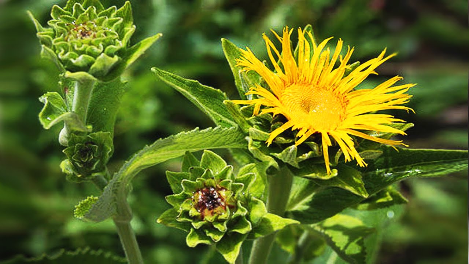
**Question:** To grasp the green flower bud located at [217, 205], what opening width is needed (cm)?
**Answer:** Roughly 4.0 cm.

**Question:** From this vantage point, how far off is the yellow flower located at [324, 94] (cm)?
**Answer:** Close to 42.3 cm.

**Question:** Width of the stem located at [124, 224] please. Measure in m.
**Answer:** That'd be about 0.007 m.

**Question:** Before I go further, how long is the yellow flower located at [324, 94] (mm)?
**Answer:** Somewhere around 73 mm.

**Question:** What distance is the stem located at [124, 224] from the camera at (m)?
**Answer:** It's 0.442 m away.

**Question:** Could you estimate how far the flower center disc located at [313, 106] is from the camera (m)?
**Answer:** Estimated at 0.415 m.

